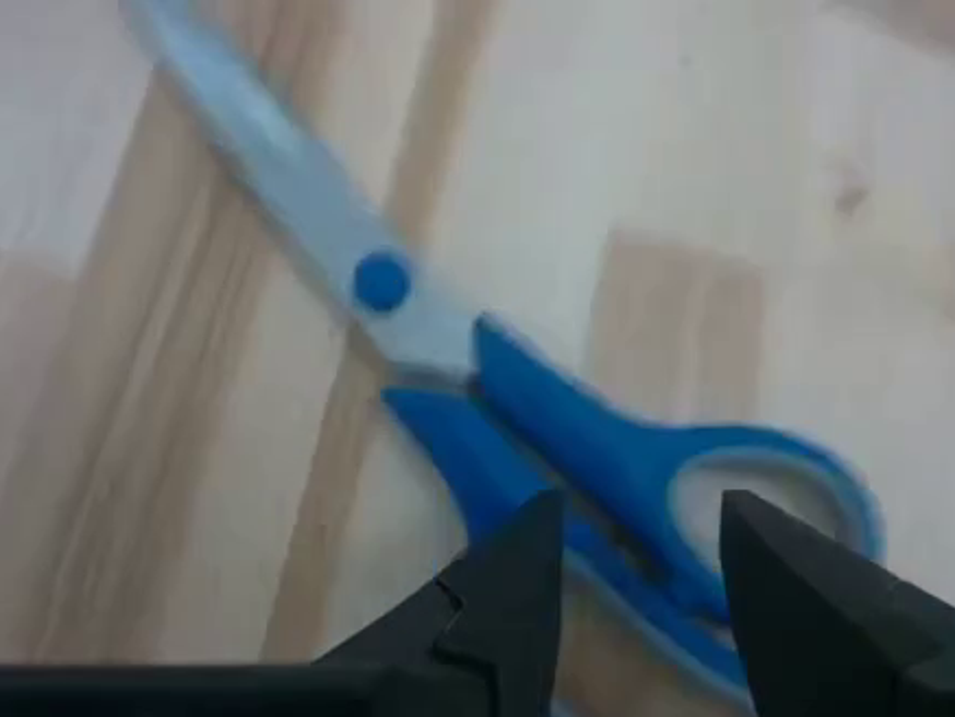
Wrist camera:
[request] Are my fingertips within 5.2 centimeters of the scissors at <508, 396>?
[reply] Yep.
